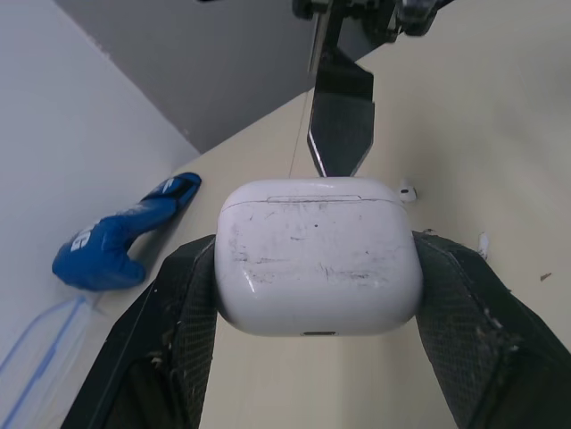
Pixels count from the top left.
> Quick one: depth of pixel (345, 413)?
Roughly 19.7cm.
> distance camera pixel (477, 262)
Roughly 7.3cm.
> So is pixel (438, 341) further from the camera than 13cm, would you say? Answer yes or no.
No.
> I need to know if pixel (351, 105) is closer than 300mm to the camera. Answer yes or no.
Yes.
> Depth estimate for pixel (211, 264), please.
Roughly 8.8cm.
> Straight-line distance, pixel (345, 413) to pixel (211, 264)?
Roughly 15.8cm.
